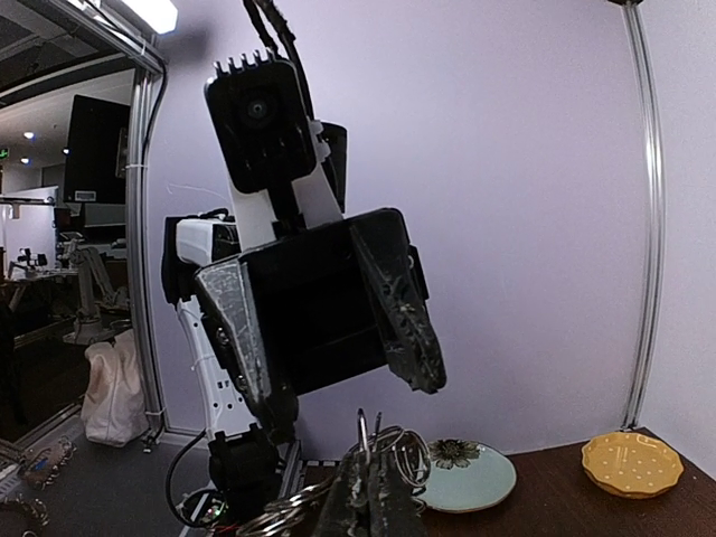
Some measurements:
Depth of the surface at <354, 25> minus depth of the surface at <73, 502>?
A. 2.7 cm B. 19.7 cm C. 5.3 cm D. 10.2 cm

B

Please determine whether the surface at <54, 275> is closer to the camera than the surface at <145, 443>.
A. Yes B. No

B

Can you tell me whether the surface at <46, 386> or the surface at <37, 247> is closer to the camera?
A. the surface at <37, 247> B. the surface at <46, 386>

B

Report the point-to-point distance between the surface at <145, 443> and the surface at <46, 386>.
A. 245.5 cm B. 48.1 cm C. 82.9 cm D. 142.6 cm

A

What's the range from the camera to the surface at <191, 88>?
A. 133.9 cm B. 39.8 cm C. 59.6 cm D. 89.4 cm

C

